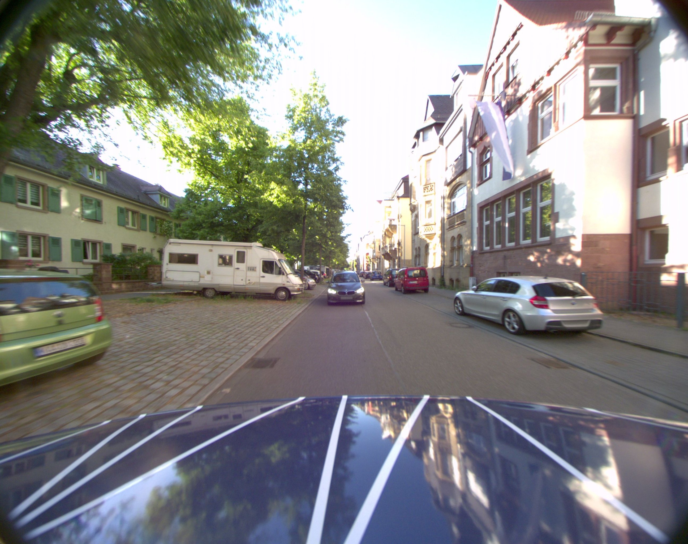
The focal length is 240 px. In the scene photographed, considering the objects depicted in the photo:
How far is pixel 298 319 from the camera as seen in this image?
8.81 meters

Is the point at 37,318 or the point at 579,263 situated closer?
the point at 37,318

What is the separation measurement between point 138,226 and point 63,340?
20896 millimetres

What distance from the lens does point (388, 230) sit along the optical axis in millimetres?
37710

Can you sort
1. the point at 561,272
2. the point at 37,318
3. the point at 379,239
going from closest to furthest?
the point at 37,318 → the point at 561,272 → the point at 379,239

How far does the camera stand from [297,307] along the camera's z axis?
11183 millimetres

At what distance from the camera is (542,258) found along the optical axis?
9474 millimetres

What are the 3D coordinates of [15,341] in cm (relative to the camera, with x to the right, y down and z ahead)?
(-365, 74, 268)

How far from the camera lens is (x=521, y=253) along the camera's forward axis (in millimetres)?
10612

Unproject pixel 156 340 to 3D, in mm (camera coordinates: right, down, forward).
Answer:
(-4365, 1512, 5581)

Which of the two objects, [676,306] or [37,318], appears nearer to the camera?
[37,318]

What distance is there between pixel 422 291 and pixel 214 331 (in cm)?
1477

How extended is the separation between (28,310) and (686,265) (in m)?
13.9

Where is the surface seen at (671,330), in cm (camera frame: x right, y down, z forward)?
(776, 133, 575)

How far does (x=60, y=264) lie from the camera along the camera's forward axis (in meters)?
13.8

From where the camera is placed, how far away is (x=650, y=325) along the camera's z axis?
6258 millimetres

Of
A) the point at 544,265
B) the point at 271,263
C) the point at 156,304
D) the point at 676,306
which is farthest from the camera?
the point at 271,263

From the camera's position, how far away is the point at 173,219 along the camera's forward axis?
74.8 feet

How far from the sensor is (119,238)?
1741 cm

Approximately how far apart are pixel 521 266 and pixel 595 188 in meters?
3.66

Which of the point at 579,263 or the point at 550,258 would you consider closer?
the point at 579,263

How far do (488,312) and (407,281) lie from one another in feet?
31.2

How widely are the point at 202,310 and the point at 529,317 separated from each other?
10478 mm
